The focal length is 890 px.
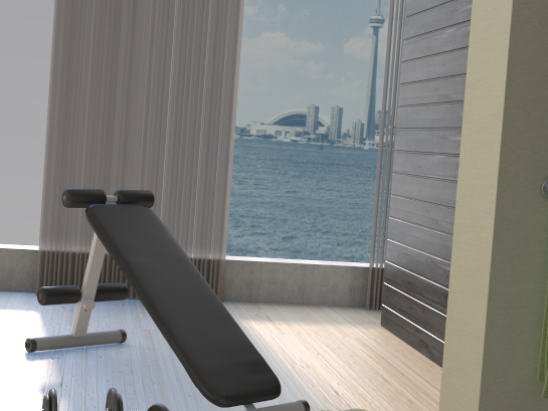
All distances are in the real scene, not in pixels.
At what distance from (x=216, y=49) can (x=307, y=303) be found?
1.69m

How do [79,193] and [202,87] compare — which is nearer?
[79,193]

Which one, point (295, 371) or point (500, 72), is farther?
point (295, 371)

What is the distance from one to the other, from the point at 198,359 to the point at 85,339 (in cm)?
106

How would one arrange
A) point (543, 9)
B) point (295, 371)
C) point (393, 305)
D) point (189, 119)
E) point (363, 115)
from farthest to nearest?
1. point (363, 115)
2. point (189, 119)
3. point (393, 305)
4. point (295, 371)
5. point (543, 9)

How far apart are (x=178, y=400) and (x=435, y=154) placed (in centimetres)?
190

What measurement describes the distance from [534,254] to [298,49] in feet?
113

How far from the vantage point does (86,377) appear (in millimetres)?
3620

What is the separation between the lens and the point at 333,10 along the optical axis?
3512 centimetres

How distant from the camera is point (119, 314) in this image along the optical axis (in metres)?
4.92

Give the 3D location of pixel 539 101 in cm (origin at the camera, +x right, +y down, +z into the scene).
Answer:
(53, -21, 181)

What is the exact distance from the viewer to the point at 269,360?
4.16 metres

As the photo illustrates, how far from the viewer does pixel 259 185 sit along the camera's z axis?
36.4m

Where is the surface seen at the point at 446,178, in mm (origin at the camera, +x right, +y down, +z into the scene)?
(835, -133, 4349)

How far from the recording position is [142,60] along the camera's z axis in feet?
17.3

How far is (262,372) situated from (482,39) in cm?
176

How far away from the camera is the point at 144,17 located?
17.2 feet

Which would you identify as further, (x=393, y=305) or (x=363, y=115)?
(x=363, y=115)

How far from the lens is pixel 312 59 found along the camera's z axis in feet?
116

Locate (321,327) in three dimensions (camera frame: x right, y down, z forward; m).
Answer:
(0.26, 0.68, 5.01)

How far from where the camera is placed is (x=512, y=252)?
183 cm

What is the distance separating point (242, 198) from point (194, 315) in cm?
3327

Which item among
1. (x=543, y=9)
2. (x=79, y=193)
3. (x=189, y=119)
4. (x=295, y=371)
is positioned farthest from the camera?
(x=189, y=119)
